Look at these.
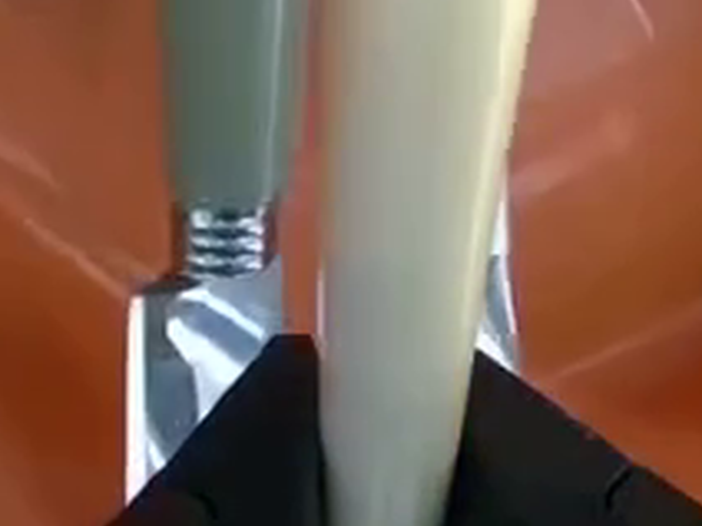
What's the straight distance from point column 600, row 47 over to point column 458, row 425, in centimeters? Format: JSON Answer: {"value_cm": 8.2}
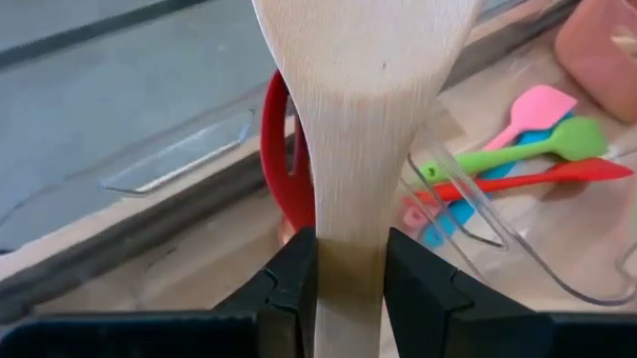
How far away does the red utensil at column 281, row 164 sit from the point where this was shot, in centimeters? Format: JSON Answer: {"value_cm": 16.3}
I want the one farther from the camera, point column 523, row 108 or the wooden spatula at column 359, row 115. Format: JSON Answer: {"value": "point column 523, row 108"}
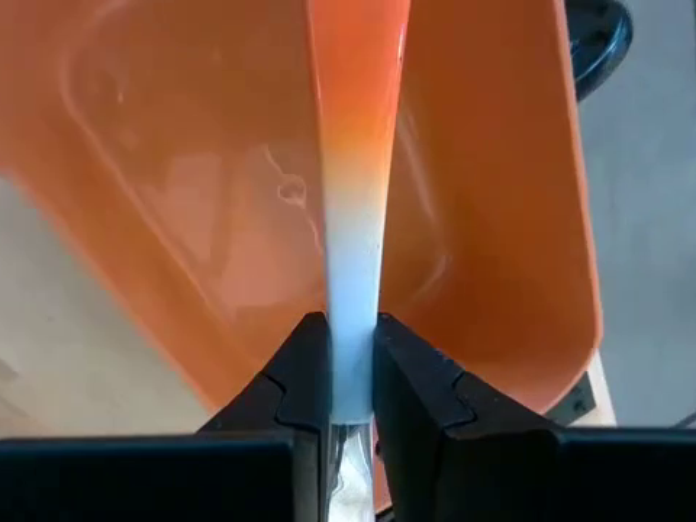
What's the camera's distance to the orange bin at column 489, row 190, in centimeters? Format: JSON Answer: {"value_cm": 19.7}
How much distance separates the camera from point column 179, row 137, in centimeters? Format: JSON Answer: {"value_cm": 17.4}
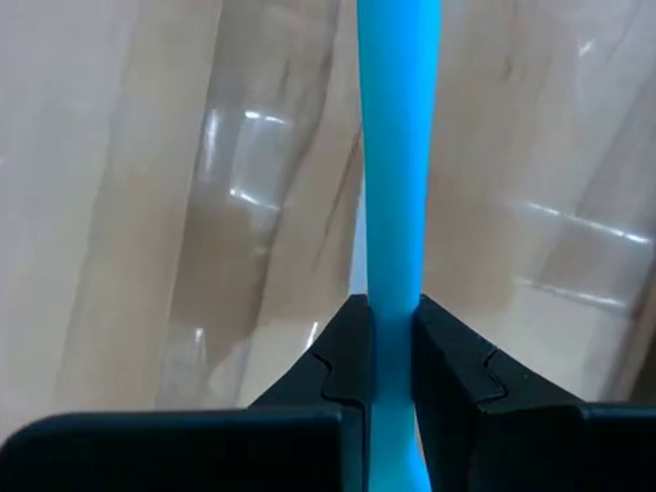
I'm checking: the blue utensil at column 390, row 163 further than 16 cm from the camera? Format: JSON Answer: {"value": false}
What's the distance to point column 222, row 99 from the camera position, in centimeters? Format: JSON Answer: {"value_cm": 13.1}
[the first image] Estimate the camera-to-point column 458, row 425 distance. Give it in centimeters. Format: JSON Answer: {"value_cm": 8.5}
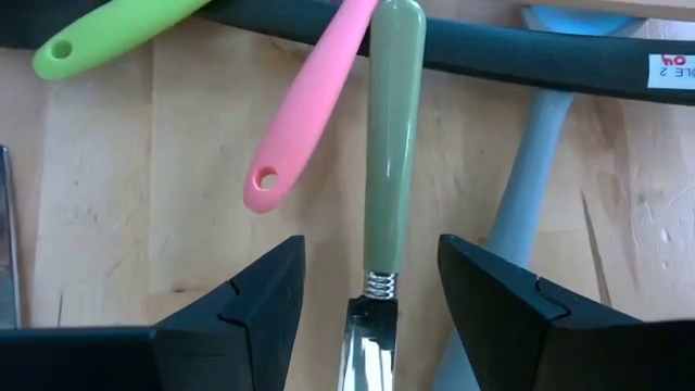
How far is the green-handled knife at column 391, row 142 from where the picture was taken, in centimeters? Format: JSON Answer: {"value_cm": 12.1}
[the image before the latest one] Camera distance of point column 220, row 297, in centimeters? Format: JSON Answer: {"value_cm": 14.0}
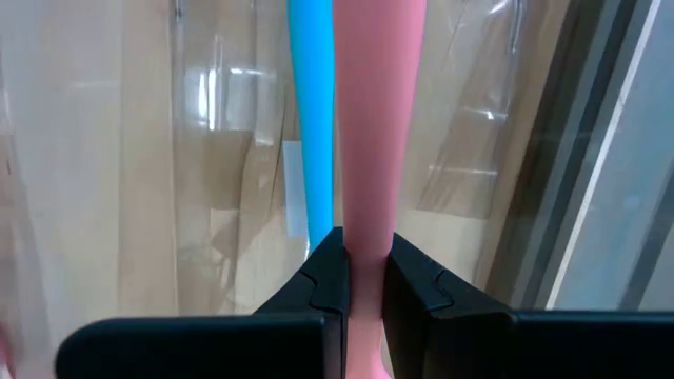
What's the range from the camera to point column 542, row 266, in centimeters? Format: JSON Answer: {"value_cm": 16.6}
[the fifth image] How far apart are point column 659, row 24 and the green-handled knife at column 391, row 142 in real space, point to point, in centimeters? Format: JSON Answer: {"value_cm": 10.9}
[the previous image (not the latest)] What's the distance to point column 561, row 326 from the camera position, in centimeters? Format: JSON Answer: {"value_cm": 5.8}
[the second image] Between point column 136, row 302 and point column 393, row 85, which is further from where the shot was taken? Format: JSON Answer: {"value": "point column 136, row 302"}
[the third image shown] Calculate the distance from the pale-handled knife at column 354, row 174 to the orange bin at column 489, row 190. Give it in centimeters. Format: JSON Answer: {"value_cm": 12.1}
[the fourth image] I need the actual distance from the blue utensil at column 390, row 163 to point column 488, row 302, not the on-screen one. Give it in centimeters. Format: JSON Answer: {"value_cm": 7.8}
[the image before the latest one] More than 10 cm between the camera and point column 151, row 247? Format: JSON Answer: {"value": true}
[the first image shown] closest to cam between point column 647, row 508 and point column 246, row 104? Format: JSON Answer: {"value": "point column 647, row 508"}
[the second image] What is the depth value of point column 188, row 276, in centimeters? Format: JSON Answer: {"value_cm": 22.4}
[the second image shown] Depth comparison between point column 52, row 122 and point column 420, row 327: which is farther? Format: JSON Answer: {"value": "point column 52, row 122"}
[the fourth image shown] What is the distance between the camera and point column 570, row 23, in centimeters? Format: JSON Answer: {"value_cm": 12.8}
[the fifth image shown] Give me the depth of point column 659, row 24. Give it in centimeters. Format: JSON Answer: {"value_cm": 12.8}
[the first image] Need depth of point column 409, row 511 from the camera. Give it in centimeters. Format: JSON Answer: {"value_cm": 8.5}
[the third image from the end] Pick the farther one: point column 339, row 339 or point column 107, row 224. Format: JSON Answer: {"value": "point column 107, row 224"}
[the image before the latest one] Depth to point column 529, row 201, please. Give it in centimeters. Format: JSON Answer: {"value_cm": 12.6}
